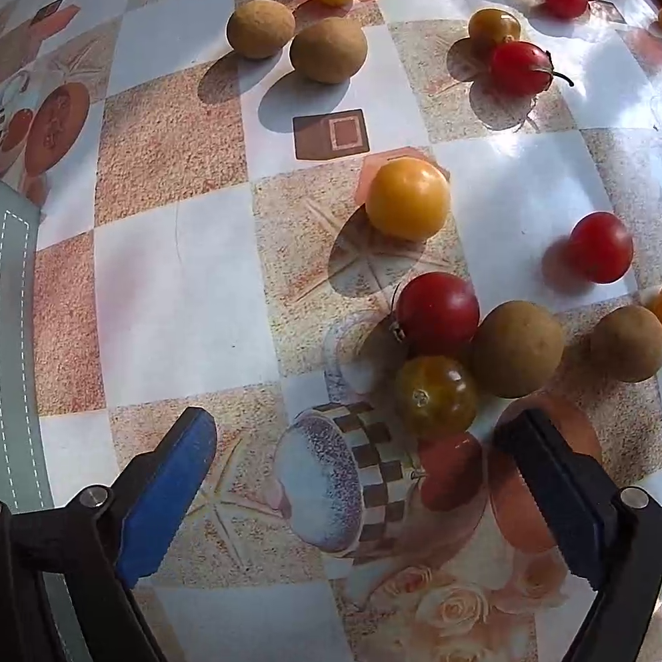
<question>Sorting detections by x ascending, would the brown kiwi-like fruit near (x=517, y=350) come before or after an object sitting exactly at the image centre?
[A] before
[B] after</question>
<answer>[B]</answer>
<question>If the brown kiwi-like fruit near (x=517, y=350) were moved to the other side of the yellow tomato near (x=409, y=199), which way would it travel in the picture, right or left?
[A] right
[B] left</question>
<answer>[B]</answer>
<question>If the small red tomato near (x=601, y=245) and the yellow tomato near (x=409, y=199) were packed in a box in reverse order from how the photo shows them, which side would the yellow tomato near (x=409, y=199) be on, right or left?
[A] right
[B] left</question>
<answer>[A]</answer>
